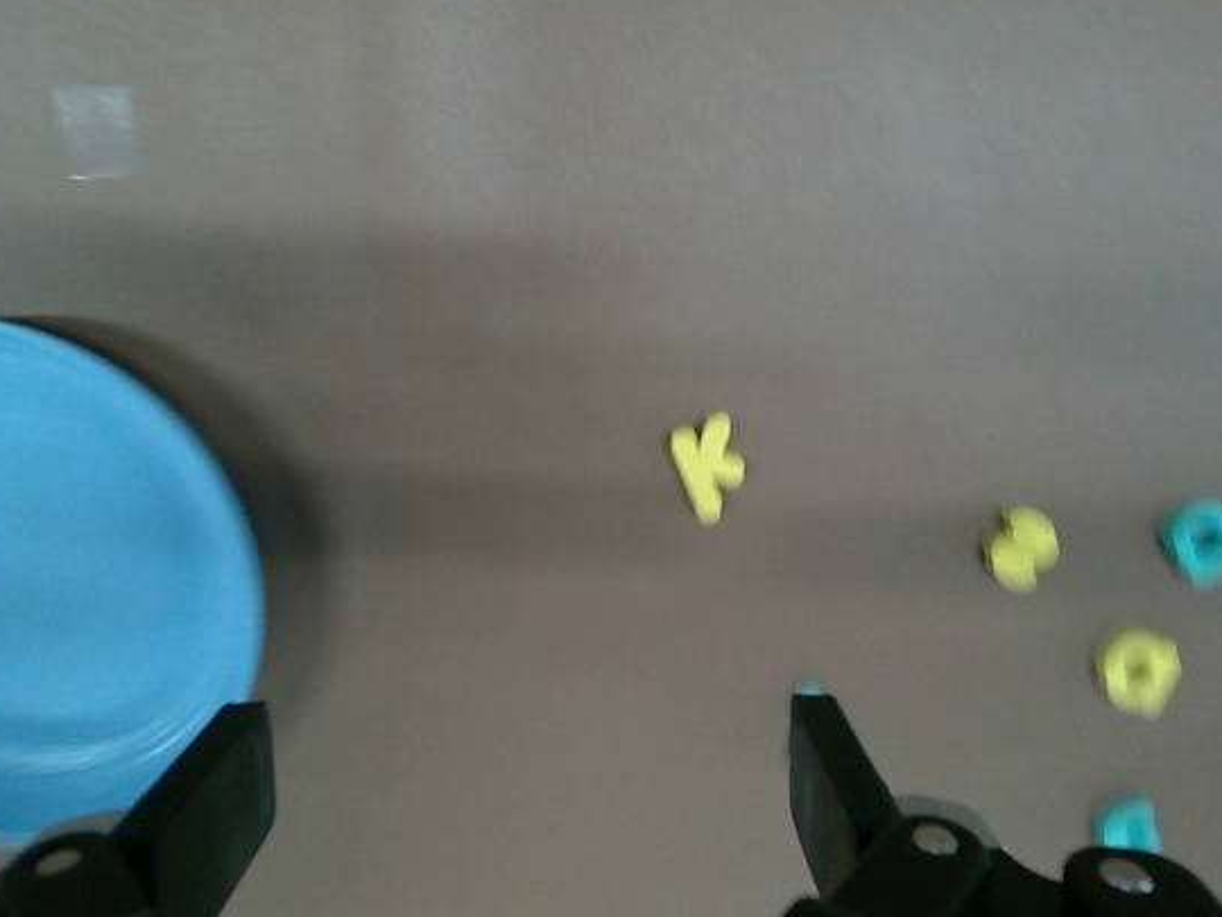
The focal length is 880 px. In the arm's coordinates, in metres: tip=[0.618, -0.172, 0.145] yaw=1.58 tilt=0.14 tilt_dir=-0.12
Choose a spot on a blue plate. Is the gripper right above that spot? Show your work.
Blue plate: pixel (19, 578)
Spot straight below the gripper: (569, 459)
Error right in the image ≈ -0.204 m
Error up in the image ≈ -0.042 m
Image right, in the arm's axes = (cos(yaw), sin(yaw)) = (cos(1.58), sin(1.58)) = (-0.009, 1.000)
Image up, in the arm's axes = (-sin(yaw), cos(yaw)) = (-1.000, -0.009)
Move = error right · image right + error up · image up = -0.204 · (-0.009, 1.000) + (-0.042) · (-1.000, -0.009) = (0.044, -0.204) m
Goal = tip + move = (0.618, -0.172) + (0.044, -0.204) = (0.662, -0.376) m
Length of the move = √(0.044² + (-0.204)²) = 0.209 m
Lined up (within 0.02 m)? 0.209 ≥ 0.02, so no
